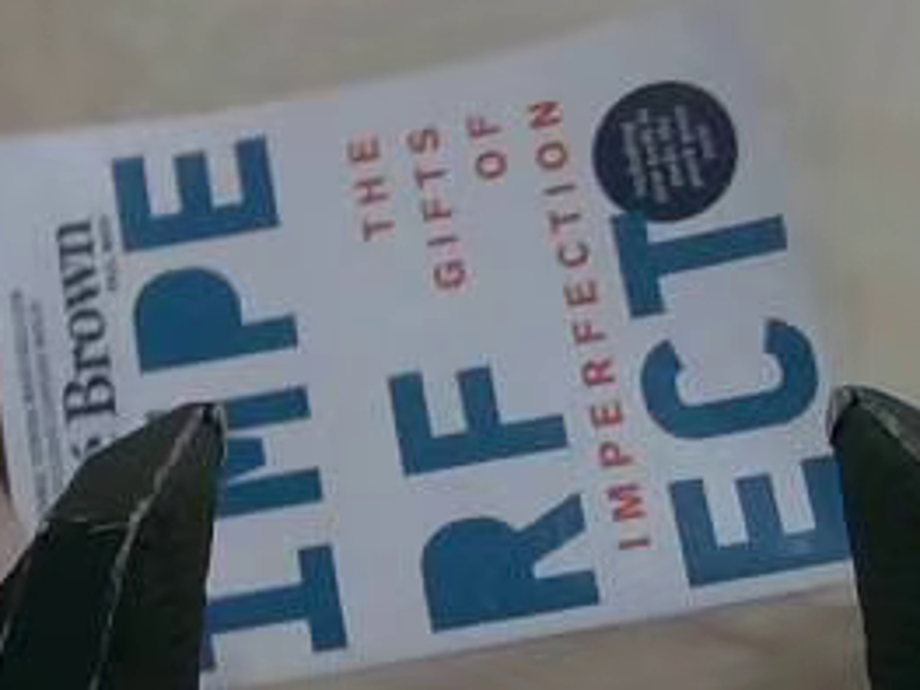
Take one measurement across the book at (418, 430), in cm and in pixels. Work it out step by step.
Real size ≈ 13.8 cm
Endpoints: (356, 89), (459, 651)
Size in the image = √((459 - 356)² + (651 - 89)²) = 571 px
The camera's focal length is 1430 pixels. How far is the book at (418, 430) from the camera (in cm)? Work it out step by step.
Depth = focal length · real size / size in the image = 1430 · 13.8 / 571 = 34.6 cm
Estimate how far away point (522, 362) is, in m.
0.341
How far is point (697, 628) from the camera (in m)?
0.343
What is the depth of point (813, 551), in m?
0.324
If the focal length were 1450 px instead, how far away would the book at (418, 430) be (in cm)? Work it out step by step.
Depth = focal length · real size / size in the image = 1450 · 13.8 / 571 = 35.0 cm
